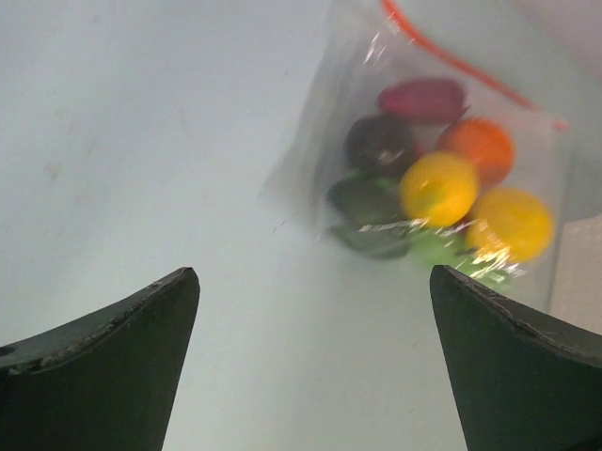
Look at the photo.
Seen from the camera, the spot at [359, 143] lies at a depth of 36.8cm.
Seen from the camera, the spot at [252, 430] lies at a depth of 32.8cm.
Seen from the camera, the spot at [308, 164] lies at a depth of 38.0cm.
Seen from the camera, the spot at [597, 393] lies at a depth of 6.0cm.
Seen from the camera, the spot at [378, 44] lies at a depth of 43.4cm.
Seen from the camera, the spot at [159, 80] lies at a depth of 33.5cm.
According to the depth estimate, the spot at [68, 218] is 29.6cm from the camera.
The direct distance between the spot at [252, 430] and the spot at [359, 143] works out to 26.2cm.
